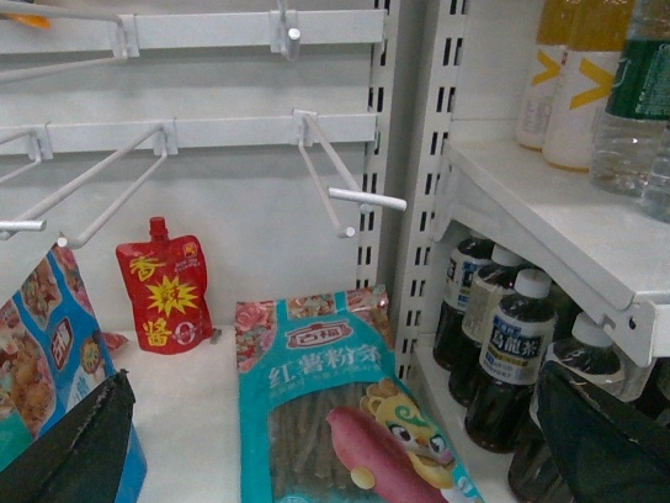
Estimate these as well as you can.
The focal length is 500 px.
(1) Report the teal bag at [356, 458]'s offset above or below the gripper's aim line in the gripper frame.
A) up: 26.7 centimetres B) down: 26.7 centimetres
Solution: B) down: 26.7 centimetres
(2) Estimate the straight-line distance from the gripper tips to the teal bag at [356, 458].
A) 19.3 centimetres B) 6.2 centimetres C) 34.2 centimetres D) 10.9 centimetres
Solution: C) 34.2 centimetres
